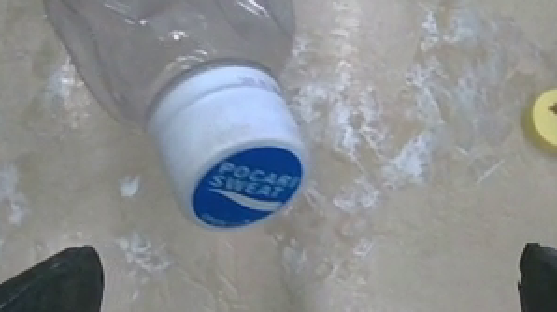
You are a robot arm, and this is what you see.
Straight-line distance, the yellow cap at pixel (556,118) to the white cap at pixel (223,127)?
A. 0.060 meters B. 0.245 meters C. 0.496 meters D. 0.121 meters
B. 0.245 meters
Do you know how wide the white cap at pixel (223,127) is?
0.028 meters
Tell me which of the white cap at pixel (223,127) and the yellow cap at pixel (556,118) sits nearer to the lens.
A. the yellow cap B. the white cap
B. the white cap
